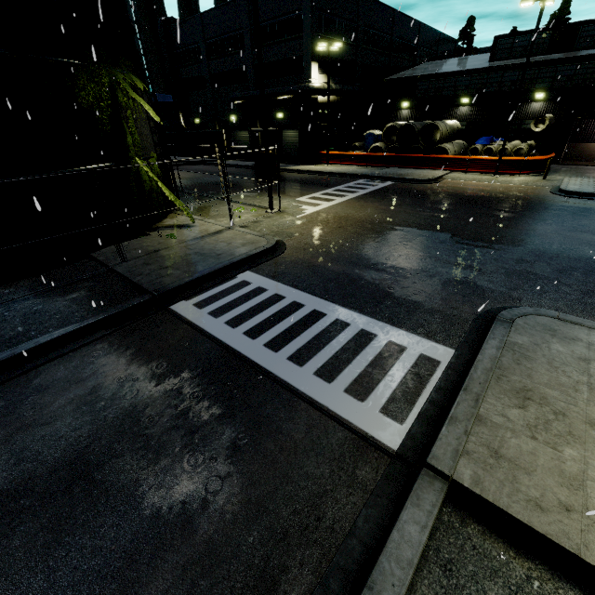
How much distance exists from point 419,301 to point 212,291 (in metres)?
5.86

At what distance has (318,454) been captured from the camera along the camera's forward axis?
440 cm

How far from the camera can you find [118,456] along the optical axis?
14.7 ft

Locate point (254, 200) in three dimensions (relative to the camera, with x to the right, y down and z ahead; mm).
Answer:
(-2693, -6052, 18531)

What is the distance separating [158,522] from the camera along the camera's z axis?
3.72 m

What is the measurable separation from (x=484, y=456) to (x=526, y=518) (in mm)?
727

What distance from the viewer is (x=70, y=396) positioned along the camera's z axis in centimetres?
552

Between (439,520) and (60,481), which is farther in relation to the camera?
(60,481)

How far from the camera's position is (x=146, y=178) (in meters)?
13.3

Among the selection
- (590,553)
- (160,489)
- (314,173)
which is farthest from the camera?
(314,173)

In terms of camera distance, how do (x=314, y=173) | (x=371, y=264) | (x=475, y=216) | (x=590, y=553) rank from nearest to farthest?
(x=590, y=553)
(x=371, y=264)
(x=475, y=216)
(x=314, y=173)

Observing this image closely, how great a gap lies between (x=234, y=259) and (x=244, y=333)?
3.84m

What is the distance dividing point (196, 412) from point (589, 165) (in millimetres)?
35825

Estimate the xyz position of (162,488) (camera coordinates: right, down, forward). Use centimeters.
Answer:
(-185, 261, 406)

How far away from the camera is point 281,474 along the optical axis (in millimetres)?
4164

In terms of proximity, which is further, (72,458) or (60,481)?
(72,458)

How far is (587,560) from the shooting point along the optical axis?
10.0ft

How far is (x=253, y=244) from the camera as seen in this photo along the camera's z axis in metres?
11.4

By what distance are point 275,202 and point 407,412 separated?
15.3m

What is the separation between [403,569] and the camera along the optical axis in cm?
302

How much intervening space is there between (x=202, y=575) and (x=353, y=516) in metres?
1.83

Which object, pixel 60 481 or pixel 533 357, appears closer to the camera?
pixel 60 481

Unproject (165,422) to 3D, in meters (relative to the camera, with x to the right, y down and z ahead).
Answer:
(-2.20, 2.09, 4.96)
